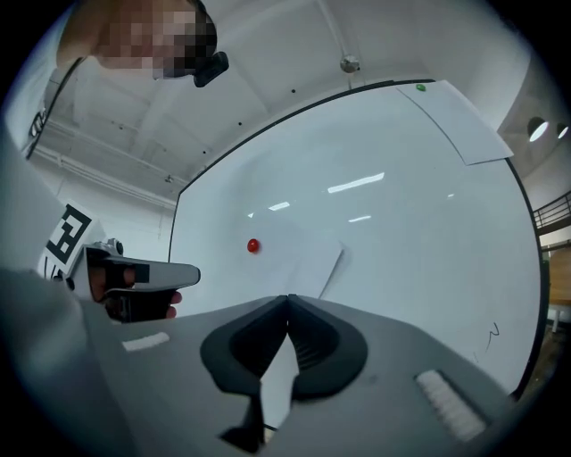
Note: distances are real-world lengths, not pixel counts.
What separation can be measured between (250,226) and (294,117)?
341 mm

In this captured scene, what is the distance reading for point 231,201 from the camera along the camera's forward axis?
0.36 m

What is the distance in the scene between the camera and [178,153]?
2267 millimetres

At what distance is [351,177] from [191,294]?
0.55 metres

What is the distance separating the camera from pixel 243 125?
2.10 meters

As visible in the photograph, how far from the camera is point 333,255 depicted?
206mm

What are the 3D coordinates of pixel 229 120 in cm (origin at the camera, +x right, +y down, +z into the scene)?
(-101.0, -192.6, 195.9)

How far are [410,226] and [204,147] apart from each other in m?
3.33

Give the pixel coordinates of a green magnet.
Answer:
(419,88)

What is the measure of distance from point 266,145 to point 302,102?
7.669 ft

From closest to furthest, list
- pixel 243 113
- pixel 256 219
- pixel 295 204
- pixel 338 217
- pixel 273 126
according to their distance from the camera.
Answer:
pixel 338 217 → pixel 295 204 → pixel 256 219 → pixel 273 126 → pixel 243 113

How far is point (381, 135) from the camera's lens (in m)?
0.21

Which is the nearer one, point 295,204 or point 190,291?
point 295,204

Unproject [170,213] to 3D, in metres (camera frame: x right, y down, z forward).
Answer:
(-2.695, -0.303, 2.600)

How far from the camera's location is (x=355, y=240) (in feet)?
0.64

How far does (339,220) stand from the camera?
0.21 metres

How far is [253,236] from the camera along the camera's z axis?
11.43 inches

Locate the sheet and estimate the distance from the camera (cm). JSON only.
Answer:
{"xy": [299, 253], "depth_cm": 23.3}

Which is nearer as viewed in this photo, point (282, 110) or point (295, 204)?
point (295, 204)
